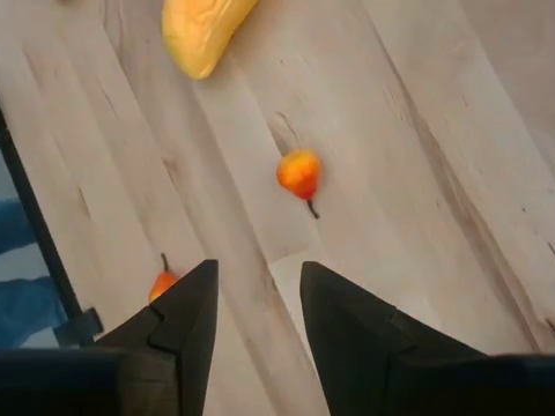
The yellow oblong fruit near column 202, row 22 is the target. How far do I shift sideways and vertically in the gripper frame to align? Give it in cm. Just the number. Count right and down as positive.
[-3.0, -8.5]

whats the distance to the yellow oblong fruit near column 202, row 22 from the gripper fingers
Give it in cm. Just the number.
19.9

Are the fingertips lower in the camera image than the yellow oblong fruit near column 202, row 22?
yes

